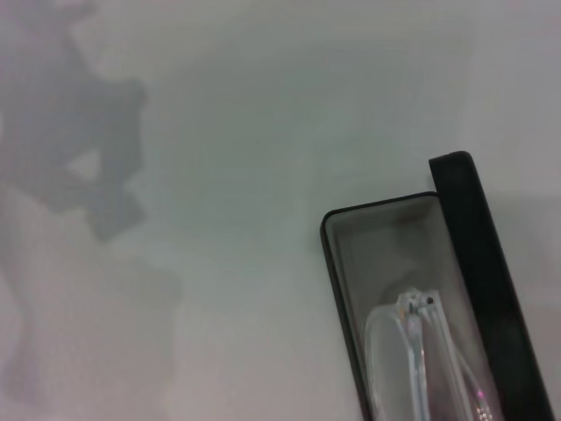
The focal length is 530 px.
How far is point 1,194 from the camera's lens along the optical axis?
10.81 inches

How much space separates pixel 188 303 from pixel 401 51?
0.188 m

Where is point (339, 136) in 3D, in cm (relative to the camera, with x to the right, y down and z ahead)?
(3.0, -4.2, 29.4)

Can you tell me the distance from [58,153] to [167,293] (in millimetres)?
95

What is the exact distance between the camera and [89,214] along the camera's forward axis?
0.273m

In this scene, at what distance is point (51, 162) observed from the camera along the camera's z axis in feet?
0.919

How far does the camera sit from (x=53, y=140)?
0.284 metres

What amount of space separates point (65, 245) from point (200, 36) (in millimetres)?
140

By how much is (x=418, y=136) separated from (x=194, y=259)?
14.0 centimetres

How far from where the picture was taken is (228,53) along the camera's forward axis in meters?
0.307

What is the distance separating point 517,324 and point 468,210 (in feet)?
0.151

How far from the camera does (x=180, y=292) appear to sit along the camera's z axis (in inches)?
10.42

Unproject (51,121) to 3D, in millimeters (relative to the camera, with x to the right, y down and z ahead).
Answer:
(-126, -49, 287)

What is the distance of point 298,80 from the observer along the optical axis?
304mm

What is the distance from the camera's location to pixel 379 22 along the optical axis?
318 millimetres

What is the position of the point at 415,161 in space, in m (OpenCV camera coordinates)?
(0.071, -0.028, 0.292)

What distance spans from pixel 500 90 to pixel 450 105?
3.2cm

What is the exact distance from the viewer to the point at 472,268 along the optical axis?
0.672ft
